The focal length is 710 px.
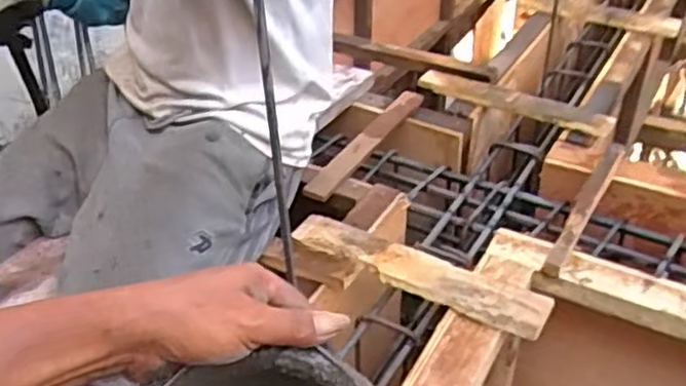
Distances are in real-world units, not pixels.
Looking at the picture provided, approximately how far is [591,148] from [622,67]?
0.945 feet

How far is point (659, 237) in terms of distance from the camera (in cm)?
109.7

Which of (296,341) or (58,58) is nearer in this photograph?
(296,341)

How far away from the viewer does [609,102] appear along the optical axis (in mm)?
1315

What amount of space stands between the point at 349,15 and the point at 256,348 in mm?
1566

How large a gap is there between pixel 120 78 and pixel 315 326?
0.685 metres

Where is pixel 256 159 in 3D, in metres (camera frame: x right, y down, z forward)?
(-0.111, -0.043, 0.910)

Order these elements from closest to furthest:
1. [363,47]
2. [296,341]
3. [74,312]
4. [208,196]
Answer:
[74,312]
[296,341]
[208,196]
[363,47]

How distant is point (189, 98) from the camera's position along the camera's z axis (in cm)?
95.4

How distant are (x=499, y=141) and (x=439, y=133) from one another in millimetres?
148

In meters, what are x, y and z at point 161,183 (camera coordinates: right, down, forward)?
(-0.225, -0.012, 0.886)

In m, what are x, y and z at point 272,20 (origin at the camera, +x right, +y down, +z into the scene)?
(-0.090, -0.221, 0.909)

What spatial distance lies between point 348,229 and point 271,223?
11.2 cm

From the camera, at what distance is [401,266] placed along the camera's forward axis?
3.052 feet

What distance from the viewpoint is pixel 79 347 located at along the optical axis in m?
0.390

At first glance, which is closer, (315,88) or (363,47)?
(315,88)

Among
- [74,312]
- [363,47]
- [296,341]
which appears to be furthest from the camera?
[363,47]

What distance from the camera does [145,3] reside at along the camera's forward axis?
99.0 cm

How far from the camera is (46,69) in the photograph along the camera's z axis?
133.7cm

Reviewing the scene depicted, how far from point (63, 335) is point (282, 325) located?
0.411 feet

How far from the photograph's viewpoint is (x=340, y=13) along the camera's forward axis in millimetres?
1845

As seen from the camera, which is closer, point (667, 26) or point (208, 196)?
point (208, 196)

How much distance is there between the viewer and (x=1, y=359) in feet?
1.202
